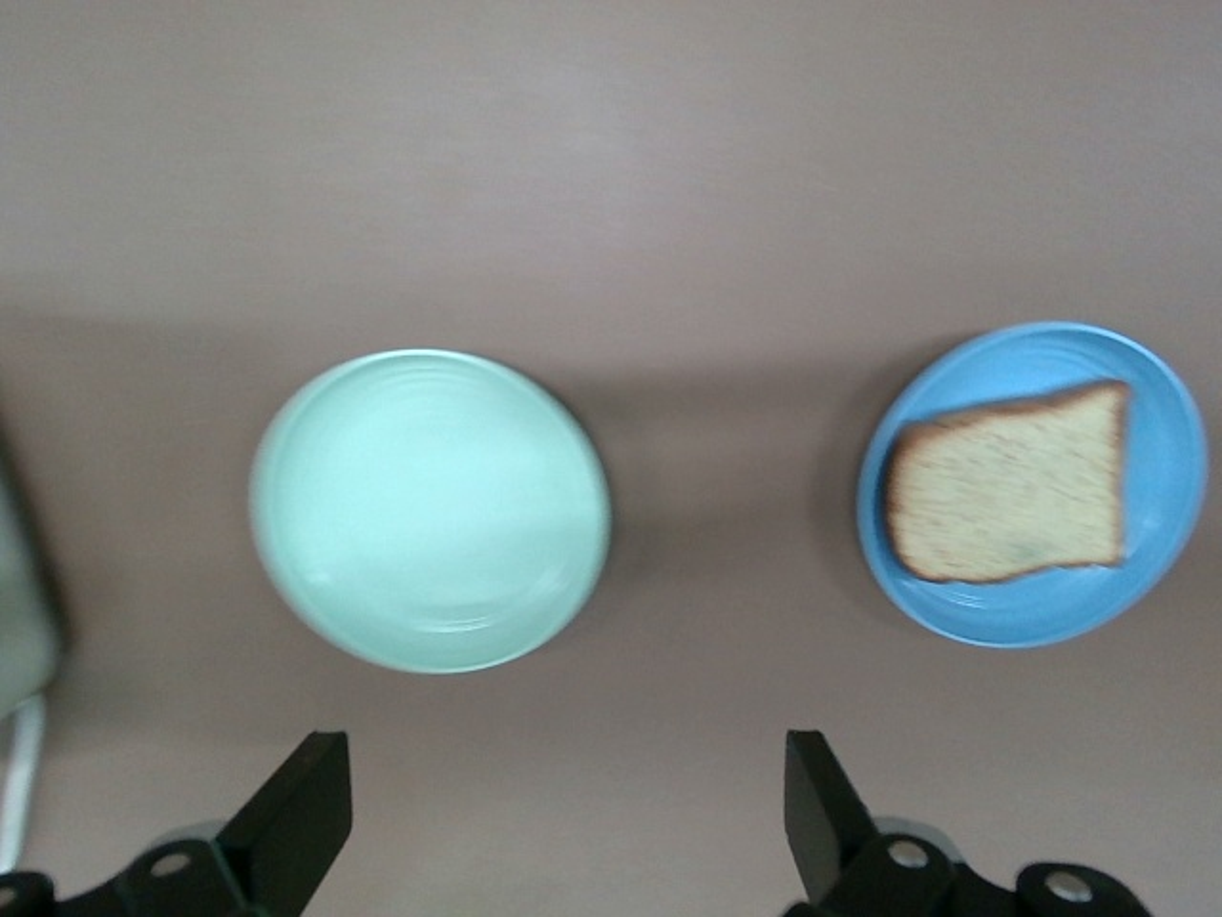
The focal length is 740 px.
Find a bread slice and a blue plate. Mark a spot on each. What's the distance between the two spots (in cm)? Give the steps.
Bread slice: at (1007, 488), depth ≈ 41.9 cm
Blue plate: at (1024, 362), depth ≈ 41.6 cm
Offset in the image plane ≈ 7.2 cm
Depth offset = 41.9 - 41.6 = 0.3 cm
Straight-line distance = √(offset in the image plane² + depth offset²) = √(7.2² + 0.3²) = 7.2 cm
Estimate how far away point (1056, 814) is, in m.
0.52
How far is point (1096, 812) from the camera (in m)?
0.52
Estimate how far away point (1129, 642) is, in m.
0.48
